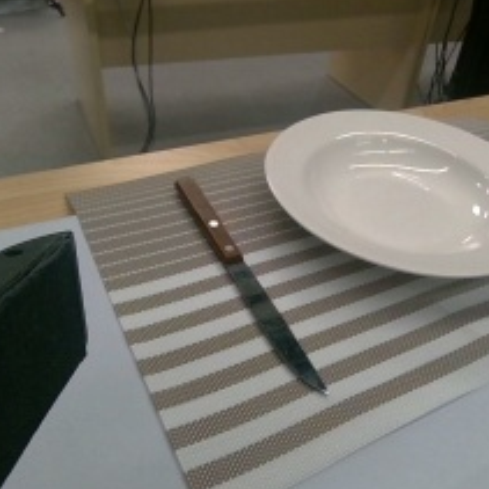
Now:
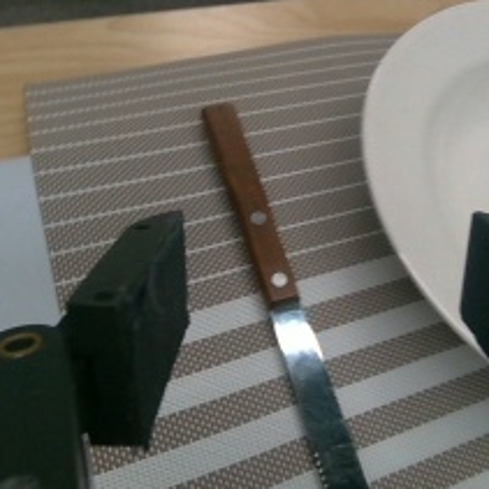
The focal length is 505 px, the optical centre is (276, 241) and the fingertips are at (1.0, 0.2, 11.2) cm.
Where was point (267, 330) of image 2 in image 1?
[227, 277]
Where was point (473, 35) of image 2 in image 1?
[318, 131]
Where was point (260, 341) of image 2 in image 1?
[223, 282]
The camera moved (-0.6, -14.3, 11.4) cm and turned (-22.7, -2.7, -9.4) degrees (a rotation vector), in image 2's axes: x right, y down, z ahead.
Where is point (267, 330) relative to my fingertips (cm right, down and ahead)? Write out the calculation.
Same point in image 1: (227, 277)
Lens distortion: small
With the camera's turn undone = (227, 277) rotated by (22.7, 2.7, 9.4) degrees = (261, 65)
Parallax in y = 65 - 330 = -265 px
Pixels from centre = 65 - 241 = -176 px
Depth = (focal length * move down - pixels from centre * move ahead) / parallax = (505 * (-14.3) - (-176) * 11.4) / (-265) = (-7221.5 - (-2006.4)) / (-265) = -5215.1 / (-265) = 19.7 cm
Right of the camera = (x - centre x) * depth / focal length = (267 - 276) * 19.7 / 505 = -0.4 cm
Down from the camera = (y - centre y) * depth / focal length = (330 - 241) * 19.7 / 505 = 3.5 cm
From the fingertips = (right, down, depth) - fingertips = (-0.4, 3.5, 19.7) - (1.0, 0.2, 11.2) = (-1.4, 3.3, 8.5) cm
Between the fingers? no
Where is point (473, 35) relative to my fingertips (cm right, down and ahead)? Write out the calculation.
Same point in image 1: (318, 131)
Lens distortion: small
With the camera's turn undone = (318, 131) rotated by (22.7, 2.7, 9.4) degrees = (392, -100)
Parallax in y = -100 - 35 = -135 px
Pixels from centre = -100 - 241 = -341 px
Depth = (focal length * move down - pixels from centre * move ahead) / parallax = (505 * (-14.3) - (-341) * 11.4) / (-135) = (-7221.5 - (-3887.4)) / (-135) = -3334.1 / (-135) = 24.7 cm
Right of the camera: about 9.8 cm
Down from the camera: about -10.1 cm
From the fingertips = (right, down, depth) - fingertips = (9.8, -10.1, 24.7) - (1.0, 0.2, 11.2) = (8.8, -10.3, 13.5) cm
Between the fingers? no
